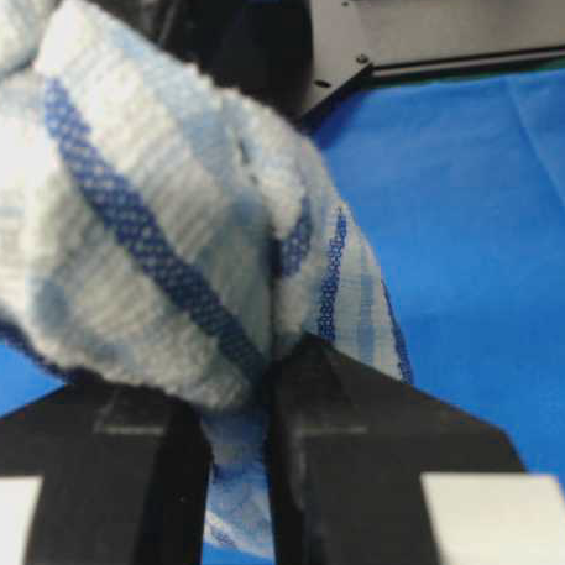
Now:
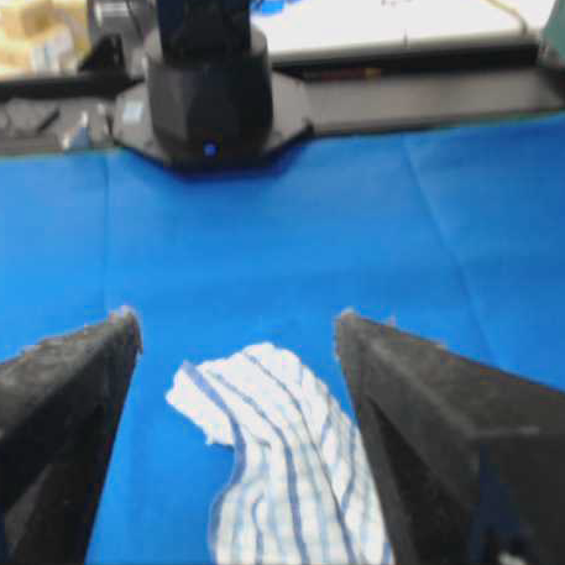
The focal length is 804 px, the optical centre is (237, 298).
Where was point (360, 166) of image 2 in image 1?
[444, 126]
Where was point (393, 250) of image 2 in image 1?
[508, 266]
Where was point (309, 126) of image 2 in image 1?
[366, 68]
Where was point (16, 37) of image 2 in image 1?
out of view
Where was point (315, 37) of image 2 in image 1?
out of view
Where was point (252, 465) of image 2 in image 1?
out of view
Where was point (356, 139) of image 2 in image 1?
[435, 83]
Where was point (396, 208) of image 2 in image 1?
[504, 194]
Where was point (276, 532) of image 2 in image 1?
out of view
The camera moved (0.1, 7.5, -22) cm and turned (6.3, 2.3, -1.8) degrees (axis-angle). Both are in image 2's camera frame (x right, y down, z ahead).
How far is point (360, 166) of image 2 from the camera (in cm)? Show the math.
Same point in image 1: (444, 126)
Lens distortion: small
Corrected for the turn = (444, 126) rotated by (-6.3, -2.3, 1.8) degrees = (411, 224)
Shift in y = 224 - 166 = 58 px
Pixels from centre = 224 - 298 = -74 px
Depth = (focal length * move down - pixels from centre * move ahead) / shift = (804 * 7.5 - (-74) * (-22)) / 58 = (6030 - 1628) / 58 = 4402 / 58 = 75.9 cm
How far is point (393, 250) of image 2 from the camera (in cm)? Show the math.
Same point in image 1: (508, 266)
Lens distortion: small
Corrected for the turn = (508, 266) rotated by (-6.3, -2.3, 1.8) degrees = (473, 362)
Shift in y = 362 - 250 = 112 px
Pixels from centre = 362 - 298 = 64 px
Depth = (focal length * move down - pixels from centre * move ahead) / shift = (804 * 7.5 - 64 * (-22)) / 112 = (6030 - (-1408)) / 112 = 7438 / 112 = 66.4 cm
